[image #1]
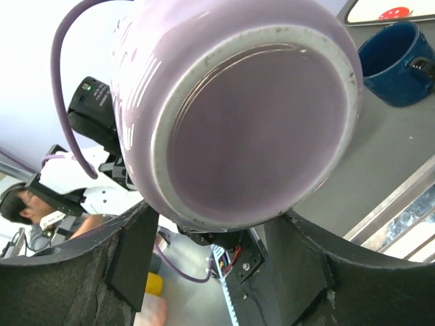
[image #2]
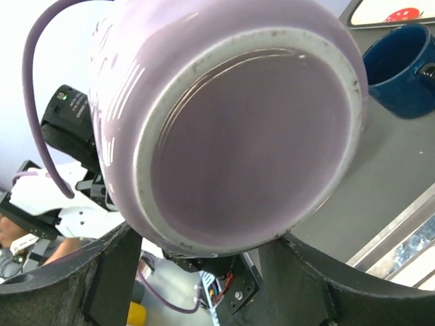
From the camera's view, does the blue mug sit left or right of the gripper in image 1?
Right

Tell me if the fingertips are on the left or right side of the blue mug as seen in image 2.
Left

